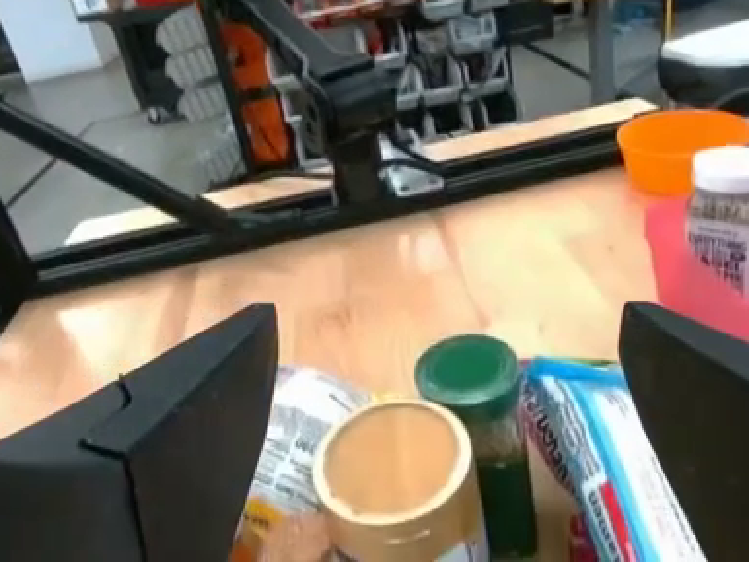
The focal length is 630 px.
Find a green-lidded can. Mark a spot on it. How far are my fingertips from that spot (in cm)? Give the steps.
Where the fingertips would meet: at (447, 326), depth ≈ 10.9 cm
Green-lidded can: at (467, 374), depth ≈ 26.1 cm
Forward = object depth - fingertip depth = 26.1 - 10.9 = 15.2 cm
Right of the fingertips ≈ 2.3 cm
Down from the fingertips ≈ 4.6 cm
Distance = √(forward² + right² + down²) = √(15.2² + 2.3² + 4.6²) = 16.0 cm
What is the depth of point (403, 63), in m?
2.235
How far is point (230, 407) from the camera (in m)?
0.082
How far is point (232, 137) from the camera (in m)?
2.919
